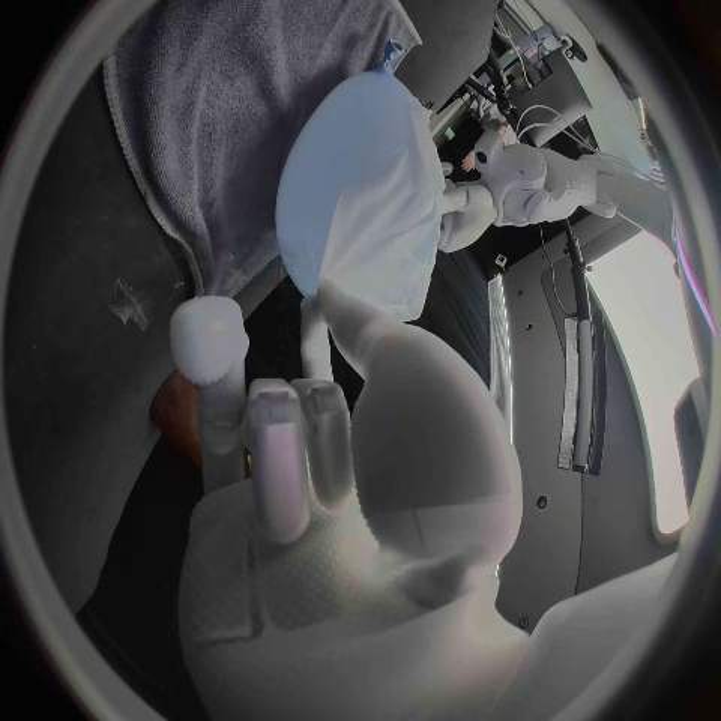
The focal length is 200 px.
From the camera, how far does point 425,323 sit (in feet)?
4.244
